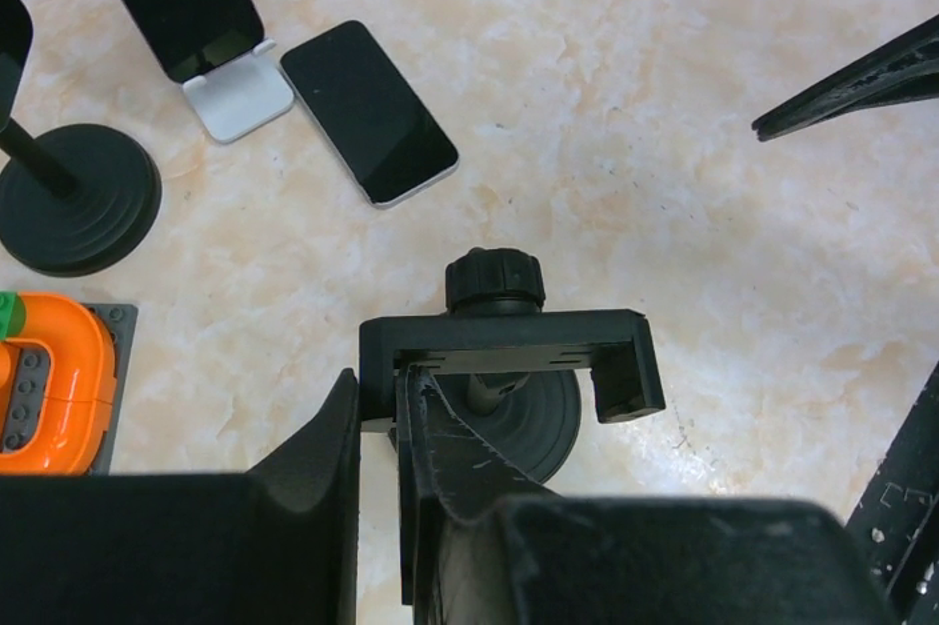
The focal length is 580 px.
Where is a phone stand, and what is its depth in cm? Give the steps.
Position in the image: (239, 97)
Opposite edges: (199, 117), (280, 73)
Apparent size = √((280 - 199)² + (117 - 73)²) = 92 px
Actual size ≈ 6.6 cm
Depth = focal length × actual size / apparent size = 580 × 6.6 / 92 = 41.6 cm
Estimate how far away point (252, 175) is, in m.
0.40
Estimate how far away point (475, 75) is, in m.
0.42
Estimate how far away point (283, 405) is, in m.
0.35
